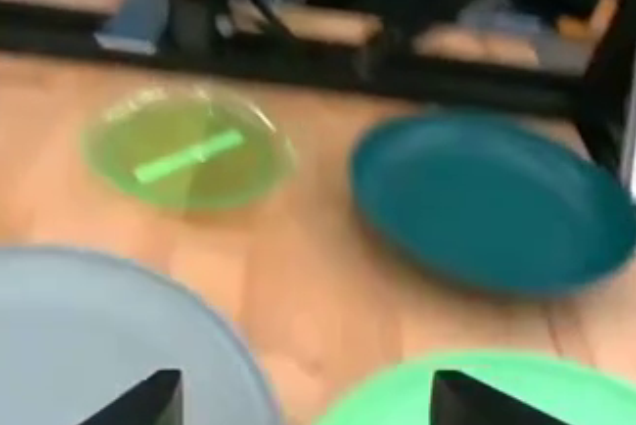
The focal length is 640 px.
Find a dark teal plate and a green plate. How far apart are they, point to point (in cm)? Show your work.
Dark teal plate: at (511, 218), depth ≈ 44.7 cm
Green plate: at (186, 147), depth ≈ 48.0 cm
Gap across the image ≈ 23.9 cm
Depth gap = 48.0 − 44.7 = 3.3 cm
Total distance = √(gap across the image² + depth gap²) = √(23.9² + 3.3²) = 24.1 cm
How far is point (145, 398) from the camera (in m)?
0.092
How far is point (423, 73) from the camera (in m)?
0.567
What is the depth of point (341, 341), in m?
0.359
